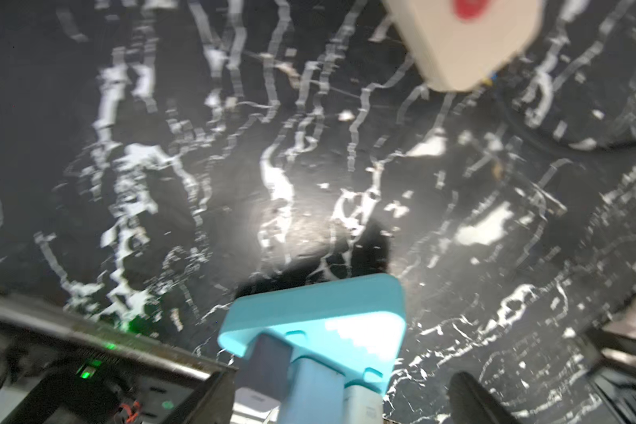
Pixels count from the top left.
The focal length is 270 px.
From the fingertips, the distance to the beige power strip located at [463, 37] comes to 144 mm.
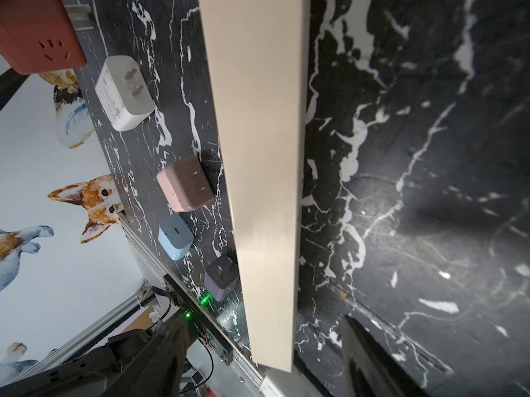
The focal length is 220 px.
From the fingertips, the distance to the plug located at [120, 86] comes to 214 mm.
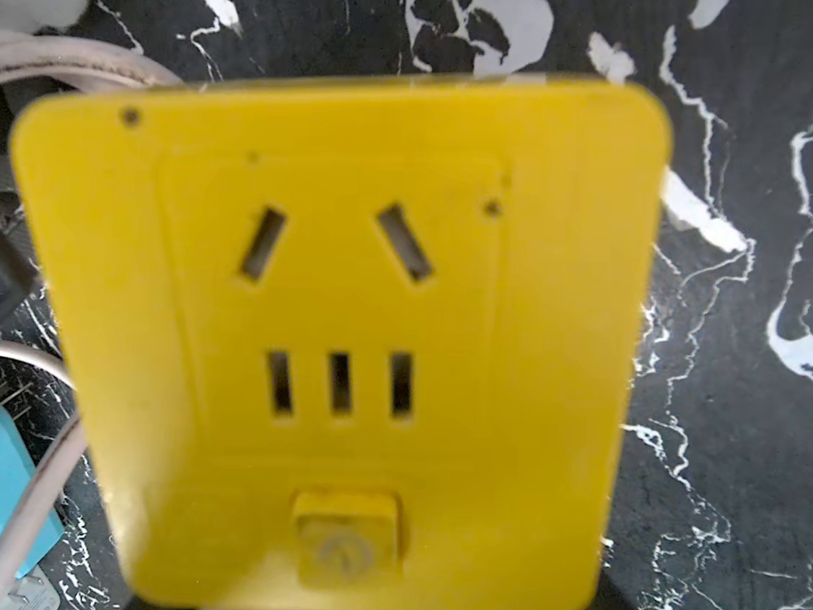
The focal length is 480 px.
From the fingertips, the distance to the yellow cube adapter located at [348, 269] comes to 68 mm.
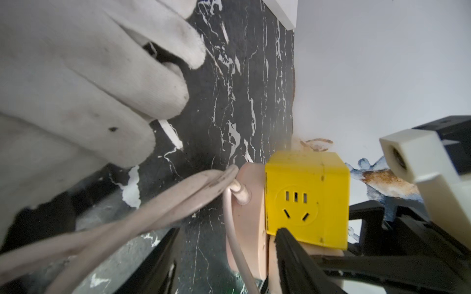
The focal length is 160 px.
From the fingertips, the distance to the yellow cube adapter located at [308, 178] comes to 67 mm.
